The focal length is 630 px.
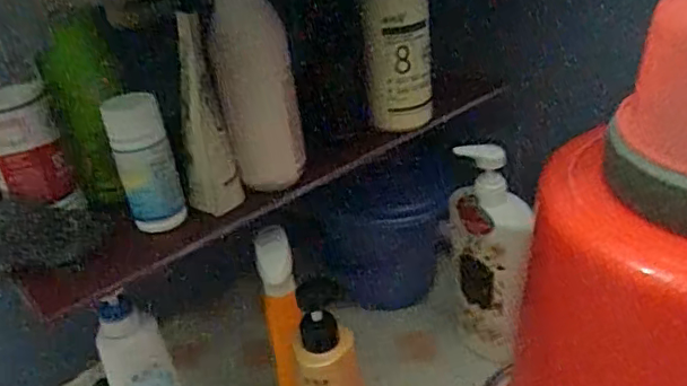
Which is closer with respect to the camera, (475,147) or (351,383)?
(351,383)

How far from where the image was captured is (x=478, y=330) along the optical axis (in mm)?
798

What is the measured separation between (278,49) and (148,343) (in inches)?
12.43

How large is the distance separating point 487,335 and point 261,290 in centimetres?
31.9

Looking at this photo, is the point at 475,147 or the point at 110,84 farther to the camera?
the point at 475,147

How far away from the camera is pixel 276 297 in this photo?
0.643 meters

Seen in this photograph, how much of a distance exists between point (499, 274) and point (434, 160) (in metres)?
0.157

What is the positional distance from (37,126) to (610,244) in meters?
0.460

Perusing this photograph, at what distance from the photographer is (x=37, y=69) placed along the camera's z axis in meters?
0.533

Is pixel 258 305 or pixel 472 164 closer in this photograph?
pixel 258 305

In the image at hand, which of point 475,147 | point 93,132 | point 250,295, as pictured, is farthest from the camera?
point 475,147

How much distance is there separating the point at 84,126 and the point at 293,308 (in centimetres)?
27.0

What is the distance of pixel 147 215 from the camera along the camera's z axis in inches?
21.71

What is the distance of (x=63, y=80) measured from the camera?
0.539 metres

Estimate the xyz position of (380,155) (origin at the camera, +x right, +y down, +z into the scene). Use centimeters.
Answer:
(4.2, -4.3, 72.0)

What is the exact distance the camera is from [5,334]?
2.351ft

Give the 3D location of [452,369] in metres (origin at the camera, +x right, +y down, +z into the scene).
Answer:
(0.139, 0.225, 0.801)

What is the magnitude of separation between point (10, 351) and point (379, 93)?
521mm

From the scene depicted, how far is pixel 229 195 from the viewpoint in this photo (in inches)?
23.27

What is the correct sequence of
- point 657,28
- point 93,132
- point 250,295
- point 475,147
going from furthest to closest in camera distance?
1. point 475,147
2. point 250,295
3. point 93,132
4. point 657,28

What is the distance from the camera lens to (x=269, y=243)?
23.52 inches

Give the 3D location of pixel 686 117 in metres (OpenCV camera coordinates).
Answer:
(0.253, -0.055, 0.464)

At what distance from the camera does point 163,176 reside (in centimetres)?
54.1
